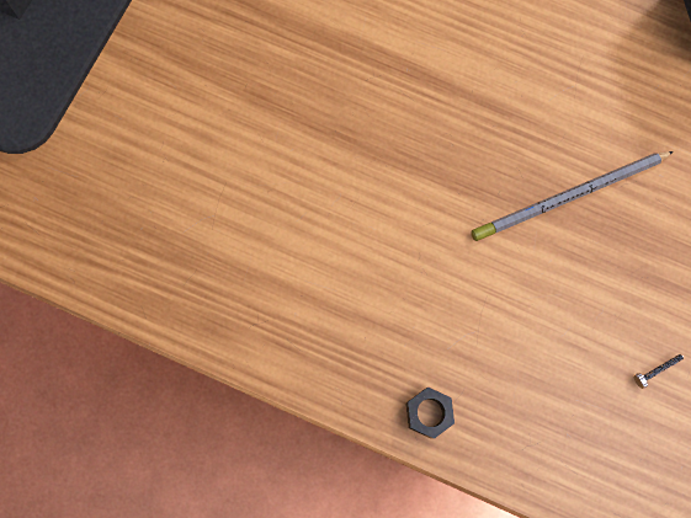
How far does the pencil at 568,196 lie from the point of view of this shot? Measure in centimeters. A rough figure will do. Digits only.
53
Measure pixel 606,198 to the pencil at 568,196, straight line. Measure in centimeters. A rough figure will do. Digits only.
3
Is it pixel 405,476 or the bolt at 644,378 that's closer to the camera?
bolt at 644,378
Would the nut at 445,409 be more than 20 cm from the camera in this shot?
yes
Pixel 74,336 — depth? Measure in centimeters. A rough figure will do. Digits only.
130
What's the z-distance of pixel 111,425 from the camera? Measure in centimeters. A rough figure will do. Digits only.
127
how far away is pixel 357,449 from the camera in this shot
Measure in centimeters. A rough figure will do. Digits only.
128
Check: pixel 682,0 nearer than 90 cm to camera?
yes
